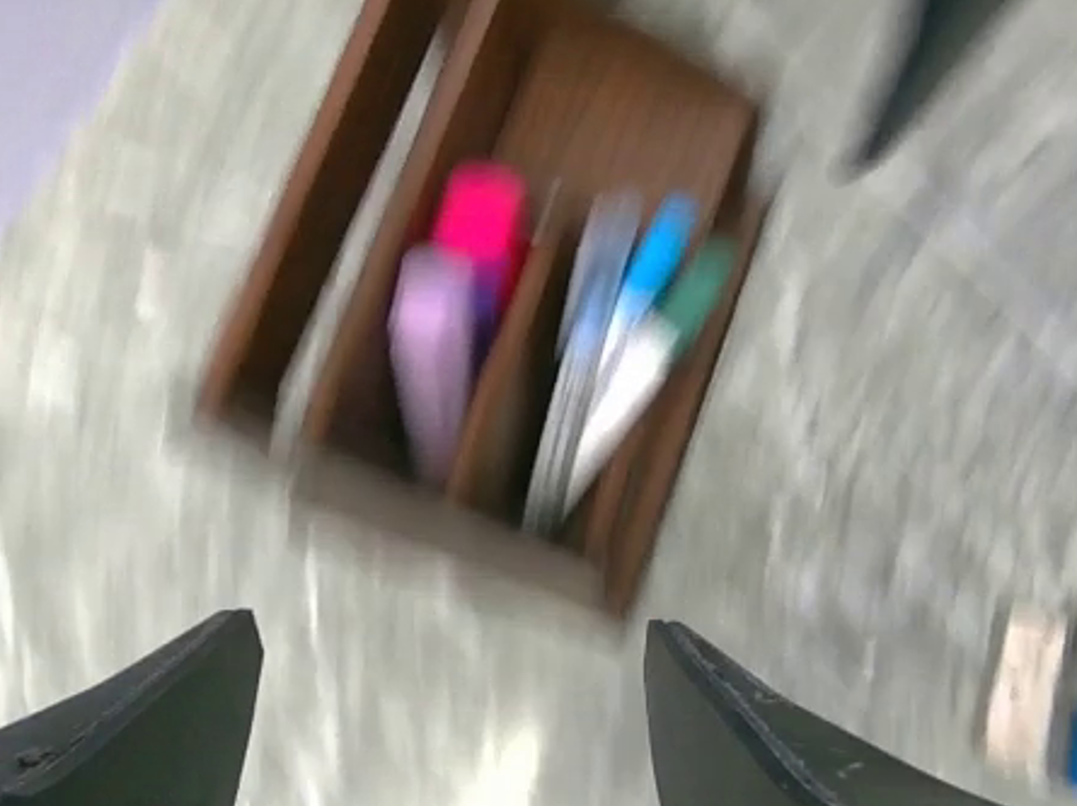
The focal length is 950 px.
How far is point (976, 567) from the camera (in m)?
0.363
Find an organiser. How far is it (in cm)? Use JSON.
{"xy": [557, 93], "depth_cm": 33.5}
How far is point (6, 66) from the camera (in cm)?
43.4
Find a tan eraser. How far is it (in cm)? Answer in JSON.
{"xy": [1027, 688], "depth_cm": 34.1}
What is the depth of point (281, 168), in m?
0.451
